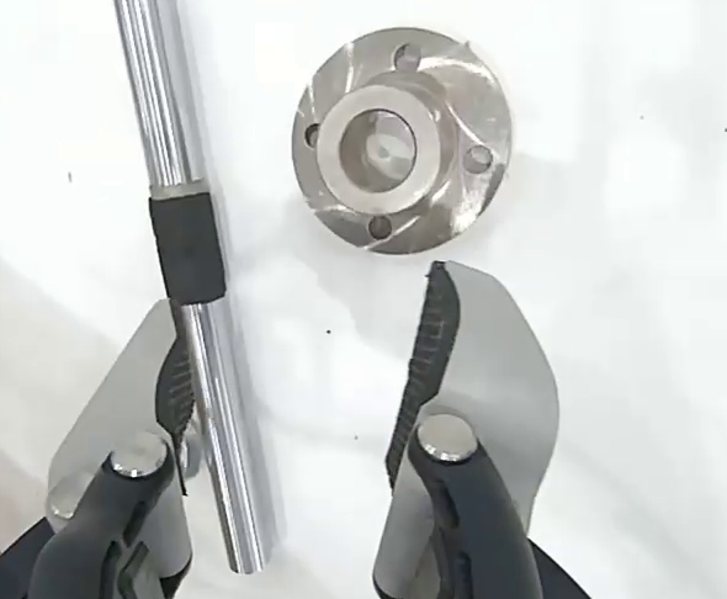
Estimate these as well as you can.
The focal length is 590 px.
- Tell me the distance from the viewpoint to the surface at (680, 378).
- 0.15 metres.
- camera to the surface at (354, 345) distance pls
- 0.18 metres.
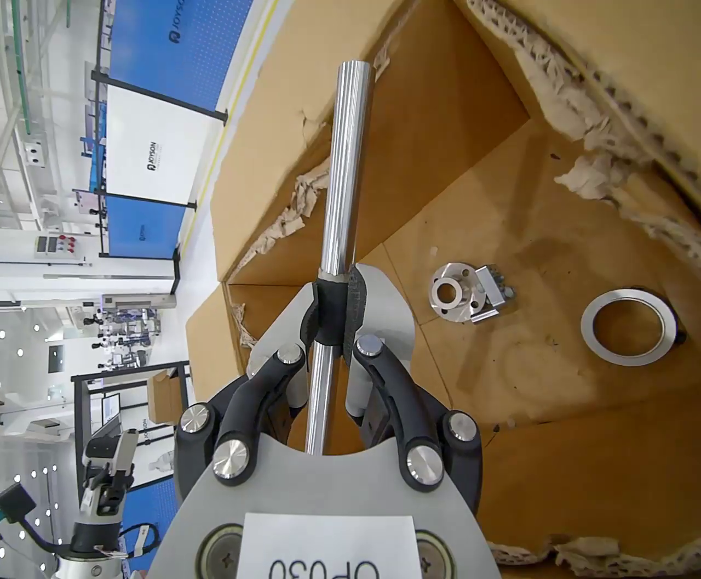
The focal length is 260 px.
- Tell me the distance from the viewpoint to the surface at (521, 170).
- 0.21 metres.
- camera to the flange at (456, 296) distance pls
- 0.24 metres.
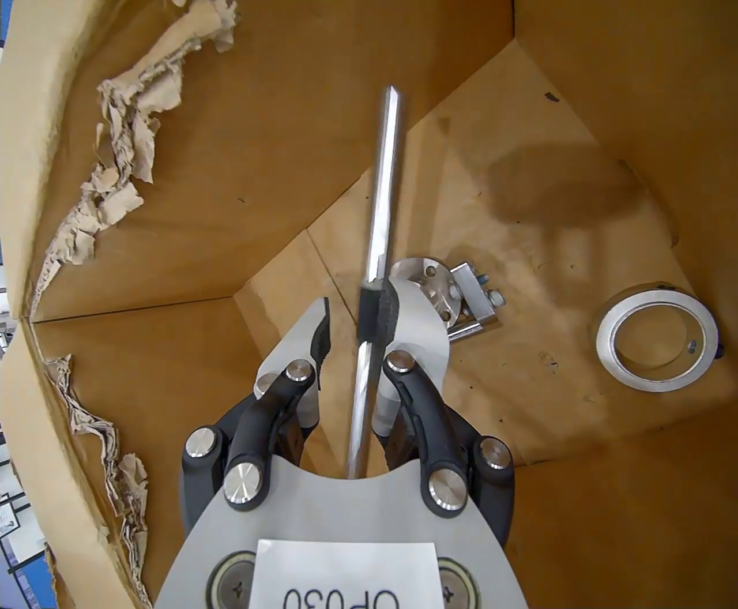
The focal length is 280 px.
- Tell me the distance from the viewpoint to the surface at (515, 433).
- 0.17 metres.
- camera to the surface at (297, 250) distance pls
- 0.24 metres.
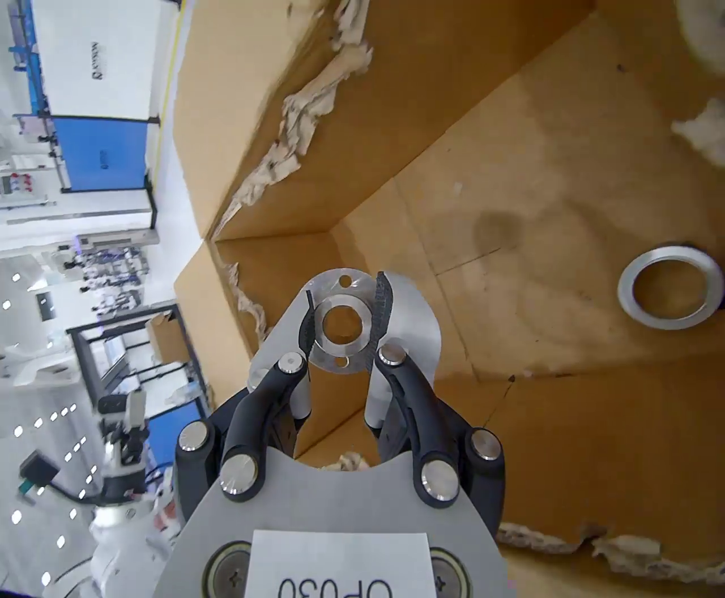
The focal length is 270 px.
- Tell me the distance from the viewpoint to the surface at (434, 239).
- 0.26 metres.
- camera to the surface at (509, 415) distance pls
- 0.19 metres.
